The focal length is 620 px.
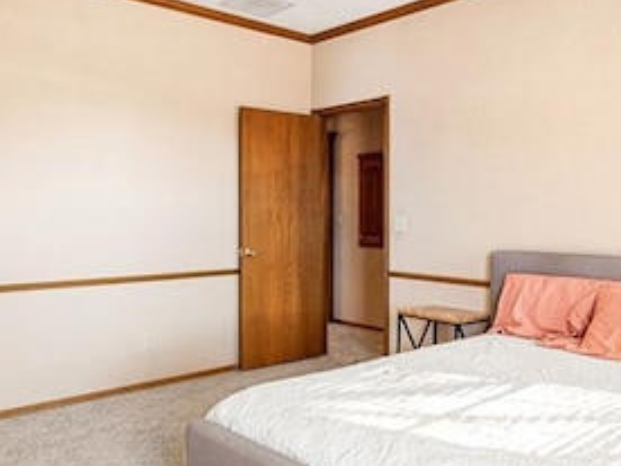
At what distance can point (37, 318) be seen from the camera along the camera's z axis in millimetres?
3984

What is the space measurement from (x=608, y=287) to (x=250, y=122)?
117 inches

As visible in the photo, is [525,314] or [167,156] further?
[167,156]

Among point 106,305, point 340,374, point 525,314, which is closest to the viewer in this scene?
point 340,374

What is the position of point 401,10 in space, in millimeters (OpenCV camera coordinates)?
(689, -1660, 4519)

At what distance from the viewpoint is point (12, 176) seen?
3880mm

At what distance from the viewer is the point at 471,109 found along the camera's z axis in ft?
13.5

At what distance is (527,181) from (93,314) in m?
2.97

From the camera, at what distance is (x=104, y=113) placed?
167 inches

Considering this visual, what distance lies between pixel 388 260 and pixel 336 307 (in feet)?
7.36

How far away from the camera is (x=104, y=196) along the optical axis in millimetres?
4268

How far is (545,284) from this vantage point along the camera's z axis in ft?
11.3

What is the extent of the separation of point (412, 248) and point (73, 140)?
2.46 metres

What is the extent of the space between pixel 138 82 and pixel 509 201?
8.77ft

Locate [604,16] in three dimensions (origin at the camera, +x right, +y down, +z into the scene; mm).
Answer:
(1664, -1221, 3369)

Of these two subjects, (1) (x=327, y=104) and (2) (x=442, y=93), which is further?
(1) (x=327, y=104)

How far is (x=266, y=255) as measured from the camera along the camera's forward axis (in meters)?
5.12

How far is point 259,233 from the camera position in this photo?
507 cm

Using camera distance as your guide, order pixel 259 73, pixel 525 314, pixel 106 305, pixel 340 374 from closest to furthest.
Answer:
pixel 340 374, pixel 525 314, pixel 106 305, pixel 259 73

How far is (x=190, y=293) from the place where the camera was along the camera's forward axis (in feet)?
15.5

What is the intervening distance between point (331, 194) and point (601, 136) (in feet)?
12.2

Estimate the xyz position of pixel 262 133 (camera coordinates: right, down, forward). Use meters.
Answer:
(-0.38, -0.81, 5.05)

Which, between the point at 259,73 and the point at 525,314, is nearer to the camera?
the point at 525,314
